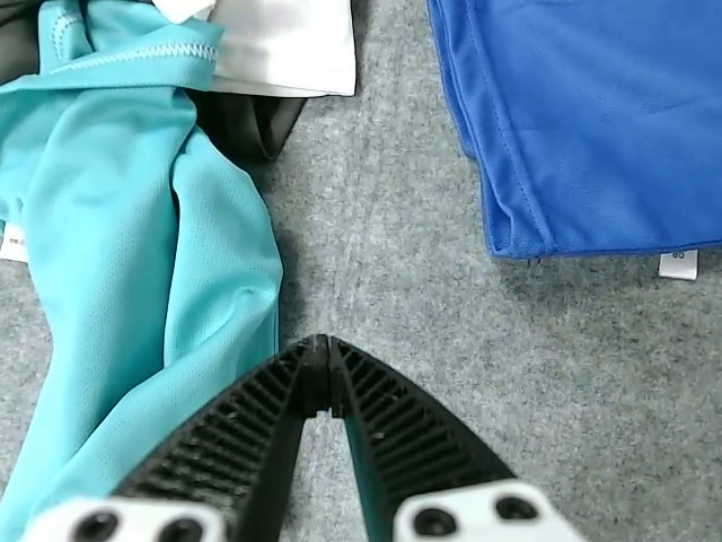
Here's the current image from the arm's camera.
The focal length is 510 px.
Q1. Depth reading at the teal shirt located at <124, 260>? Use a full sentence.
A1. The distance from the camera to the teal shirt located at <124, 260> is 8 in.

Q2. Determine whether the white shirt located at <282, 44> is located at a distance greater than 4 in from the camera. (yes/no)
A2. yes

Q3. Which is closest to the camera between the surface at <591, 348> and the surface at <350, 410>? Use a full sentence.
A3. Of the two, the surface at <591, 348> and the surface at <350, 410>, the one nearest the camera is the surface at <350, 410>.

